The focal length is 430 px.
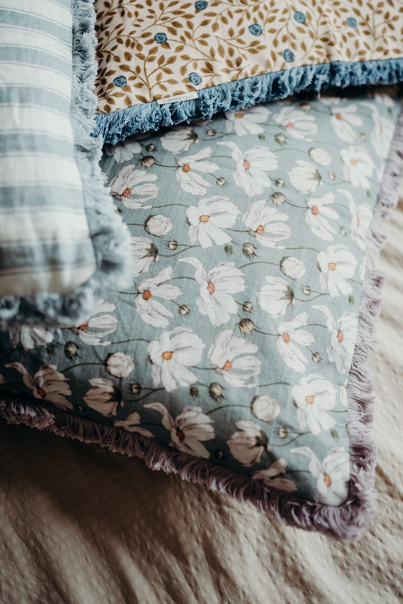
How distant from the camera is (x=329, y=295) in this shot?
553 mm

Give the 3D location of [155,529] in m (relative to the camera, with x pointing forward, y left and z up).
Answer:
(0.59, 0.06, -0.30)

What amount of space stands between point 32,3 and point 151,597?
2.41 ft

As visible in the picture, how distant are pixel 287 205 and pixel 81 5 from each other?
1.25 ft

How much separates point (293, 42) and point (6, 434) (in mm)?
716

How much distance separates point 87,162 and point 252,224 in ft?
0.71

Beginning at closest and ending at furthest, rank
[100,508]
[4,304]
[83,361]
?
[4,304]
[83,361]
[100,508]

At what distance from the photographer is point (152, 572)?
1.87 feet

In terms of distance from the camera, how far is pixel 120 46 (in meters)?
0.57

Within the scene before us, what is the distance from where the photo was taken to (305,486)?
0.48 metres

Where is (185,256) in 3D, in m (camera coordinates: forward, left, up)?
(0.53, 0.02, 0.06)

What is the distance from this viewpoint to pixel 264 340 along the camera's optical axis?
502 millimetres

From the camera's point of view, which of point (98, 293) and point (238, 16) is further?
point (238, 16)

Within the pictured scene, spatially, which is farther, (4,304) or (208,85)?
(208,85)

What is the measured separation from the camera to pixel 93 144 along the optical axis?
19.6 inches

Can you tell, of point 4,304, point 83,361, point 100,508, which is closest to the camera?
point 4,304

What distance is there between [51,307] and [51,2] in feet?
1.24

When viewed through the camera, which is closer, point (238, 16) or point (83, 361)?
point (83, 361)

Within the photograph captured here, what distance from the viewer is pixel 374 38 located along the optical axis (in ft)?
2.21

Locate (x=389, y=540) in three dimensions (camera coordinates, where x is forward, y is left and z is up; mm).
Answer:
(586, -253, -320)

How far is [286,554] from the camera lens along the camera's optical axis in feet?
1.90

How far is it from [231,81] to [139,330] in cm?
38

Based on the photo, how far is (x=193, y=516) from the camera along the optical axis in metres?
0.59
